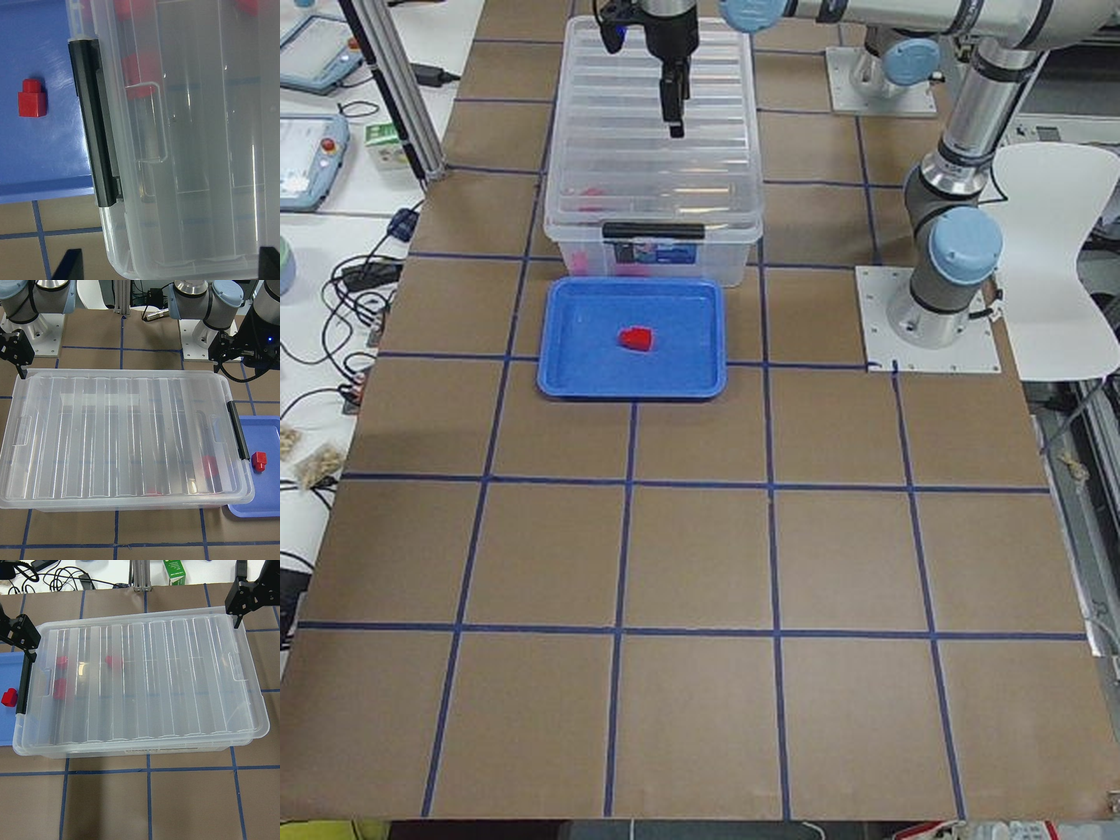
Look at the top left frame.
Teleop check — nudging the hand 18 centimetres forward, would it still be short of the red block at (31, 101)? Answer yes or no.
Yes.
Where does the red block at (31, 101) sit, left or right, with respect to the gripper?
Left.
